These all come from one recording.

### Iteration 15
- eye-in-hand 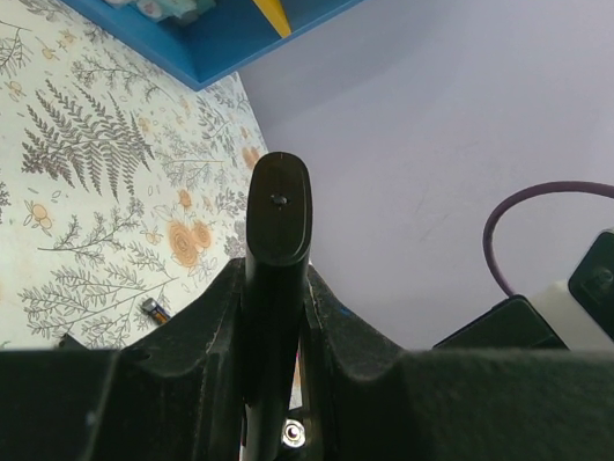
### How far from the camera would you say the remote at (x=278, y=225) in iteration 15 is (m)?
0.092 m.

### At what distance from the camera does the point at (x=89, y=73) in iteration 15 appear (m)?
0.366 m.


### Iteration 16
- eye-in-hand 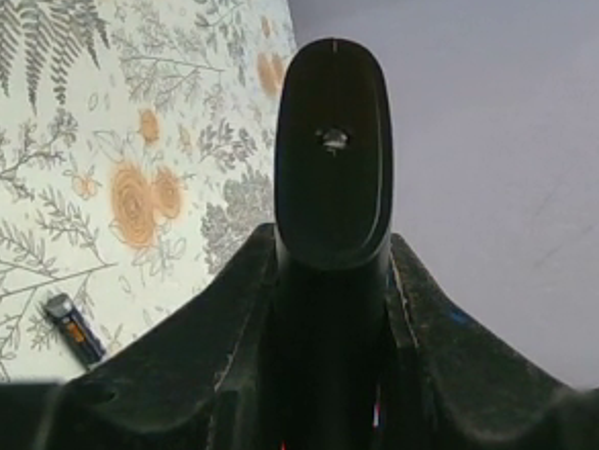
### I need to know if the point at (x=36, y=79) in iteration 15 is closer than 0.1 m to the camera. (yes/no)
No.

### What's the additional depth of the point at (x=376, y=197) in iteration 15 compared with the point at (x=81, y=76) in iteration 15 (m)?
0.424 m.

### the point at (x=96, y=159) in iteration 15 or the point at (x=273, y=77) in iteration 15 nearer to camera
The point at (x=96, y=159) in iteration 15.

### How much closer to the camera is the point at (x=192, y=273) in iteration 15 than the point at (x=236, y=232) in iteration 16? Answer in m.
0.134 m.

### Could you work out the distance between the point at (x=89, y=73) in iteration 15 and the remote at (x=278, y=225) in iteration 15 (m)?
0.351 m.

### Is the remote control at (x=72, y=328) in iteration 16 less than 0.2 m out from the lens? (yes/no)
No.

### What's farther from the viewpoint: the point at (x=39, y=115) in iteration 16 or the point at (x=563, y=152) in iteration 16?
The point at (x=563, y=152) in iteration 16.

